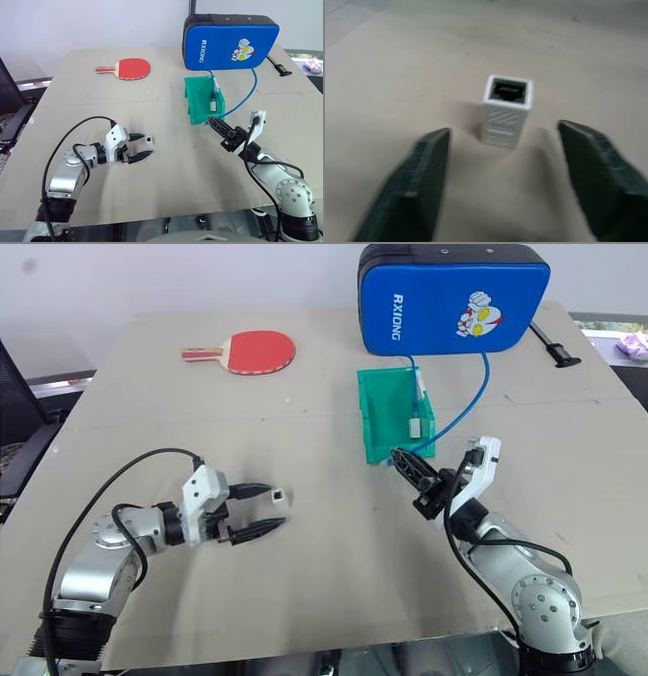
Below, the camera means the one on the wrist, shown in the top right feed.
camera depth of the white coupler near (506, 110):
8.4 cm
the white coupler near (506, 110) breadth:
1.9 cm
